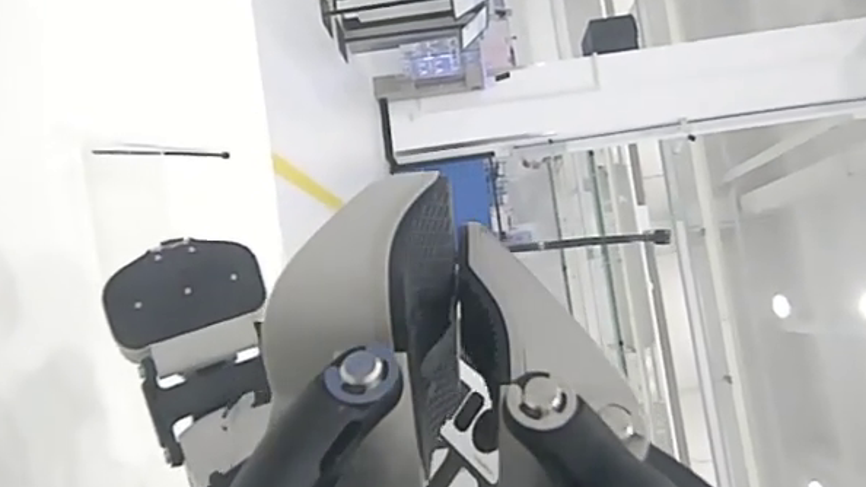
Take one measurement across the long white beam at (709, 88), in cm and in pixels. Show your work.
True span ≈ 44.9 cm
Edges: (700, 40), (718, 130)
Apparent span = sqrt((718 - 700)^2 + (130 - 40)^2) = 92 px
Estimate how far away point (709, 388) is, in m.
4.59
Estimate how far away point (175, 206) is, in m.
0.49
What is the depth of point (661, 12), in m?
4.59
